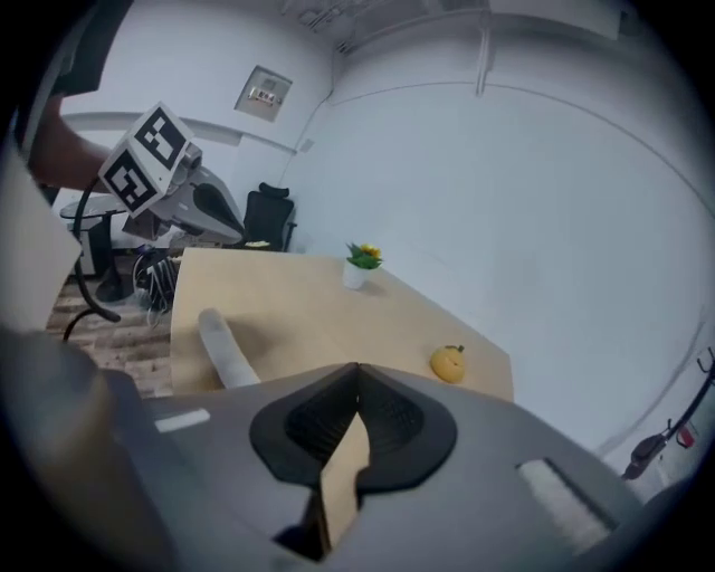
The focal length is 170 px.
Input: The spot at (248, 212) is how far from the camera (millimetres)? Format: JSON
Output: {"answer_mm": 1569}
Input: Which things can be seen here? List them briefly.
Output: Table, potted plant, yellow-orange round object, grippers, office chair, whitish cylinder
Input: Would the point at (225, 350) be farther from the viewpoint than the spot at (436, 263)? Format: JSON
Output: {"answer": false}
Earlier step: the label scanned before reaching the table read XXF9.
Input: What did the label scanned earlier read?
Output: The label scanned earlier read XXF9.
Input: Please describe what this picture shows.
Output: A fisheye view from a gripper shows a light wooden table in a white-walled room, with a few objects on it and another gripper with black and white markers at the left.
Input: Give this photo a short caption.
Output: Two grippers at a wooden table
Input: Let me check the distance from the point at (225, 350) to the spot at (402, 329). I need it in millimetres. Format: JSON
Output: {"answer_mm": 467}
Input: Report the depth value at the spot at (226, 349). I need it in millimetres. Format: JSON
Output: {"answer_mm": 232}
